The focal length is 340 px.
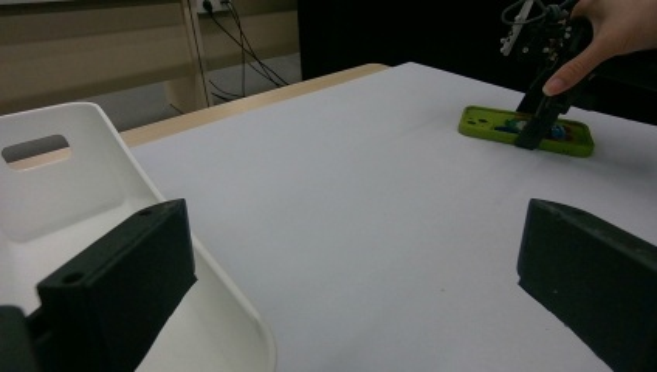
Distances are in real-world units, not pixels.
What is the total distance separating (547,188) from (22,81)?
1.692 metres

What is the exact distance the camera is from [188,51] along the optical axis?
1.590 metres

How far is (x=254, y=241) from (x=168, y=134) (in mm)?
263

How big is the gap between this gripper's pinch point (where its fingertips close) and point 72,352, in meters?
0.081

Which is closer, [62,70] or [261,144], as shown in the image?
[261,144]

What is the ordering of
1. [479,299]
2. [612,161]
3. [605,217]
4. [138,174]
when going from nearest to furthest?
1. [138,174]
2. [479,299]
3. [605,217]
4. [612,161]

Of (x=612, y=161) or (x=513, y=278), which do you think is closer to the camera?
(x=513, y=278)

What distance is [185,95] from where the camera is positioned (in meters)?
1.886

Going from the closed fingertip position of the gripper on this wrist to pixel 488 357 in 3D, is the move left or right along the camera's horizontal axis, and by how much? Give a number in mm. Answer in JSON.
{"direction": "right", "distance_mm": 87}

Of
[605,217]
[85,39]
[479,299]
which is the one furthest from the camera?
[85,39]

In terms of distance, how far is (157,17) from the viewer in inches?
56.50

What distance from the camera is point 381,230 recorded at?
0.289 meters

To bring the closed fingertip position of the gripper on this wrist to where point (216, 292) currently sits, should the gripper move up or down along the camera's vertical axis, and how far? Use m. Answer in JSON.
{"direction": "down", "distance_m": 0.038}

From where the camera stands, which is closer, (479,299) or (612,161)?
(479,299)

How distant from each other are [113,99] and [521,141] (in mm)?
2520

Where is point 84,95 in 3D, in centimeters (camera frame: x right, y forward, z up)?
(-102.4, 140.3, 38.5)

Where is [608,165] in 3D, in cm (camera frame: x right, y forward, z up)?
(32.4, 38.4, 2.5)

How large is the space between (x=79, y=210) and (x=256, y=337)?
0.253 meters

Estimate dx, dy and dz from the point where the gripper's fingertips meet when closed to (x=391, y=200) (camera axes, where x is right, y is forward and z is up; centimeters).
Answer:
(5.2, 20.9, -0.6)

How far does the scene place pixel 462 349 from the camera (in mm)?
203

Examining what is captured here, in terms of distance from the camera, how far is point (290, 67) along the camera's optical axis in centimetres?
231.9

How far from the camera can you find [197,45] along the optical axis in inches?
62.22

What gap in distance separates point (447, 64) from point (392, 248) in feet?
3.788

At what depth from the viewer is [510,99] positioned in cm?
53.9

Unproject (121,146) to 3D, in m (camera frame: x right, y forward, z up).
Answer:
(-0.127, 0.206, 0.025)

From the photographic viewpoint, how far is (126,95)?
2.289 m

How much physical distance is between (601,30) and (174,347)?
45.3 cm
